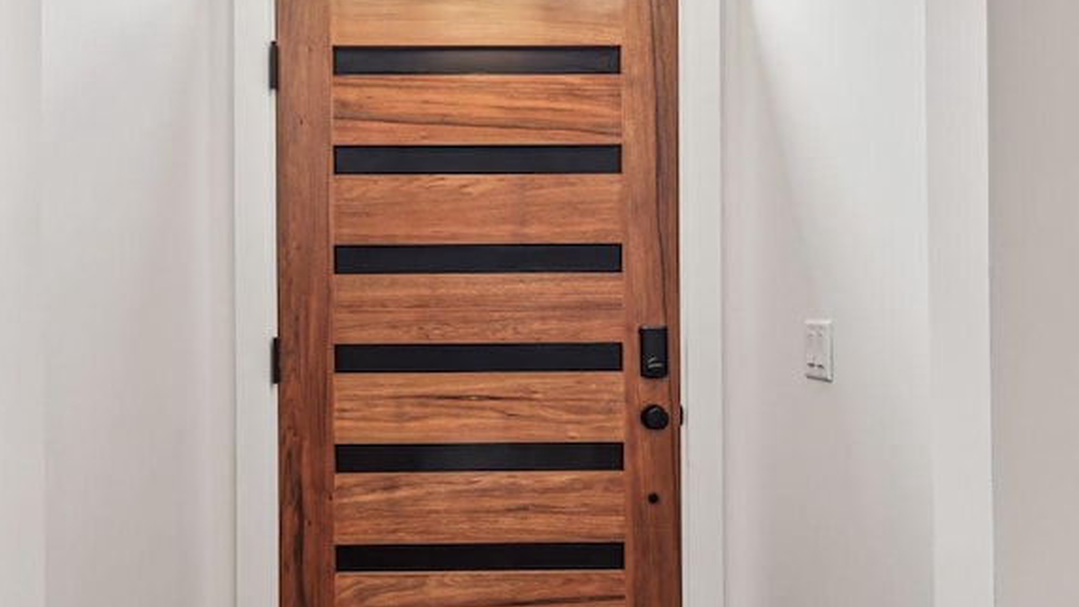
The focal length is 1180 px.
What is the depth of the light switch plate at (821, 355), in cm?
246.7
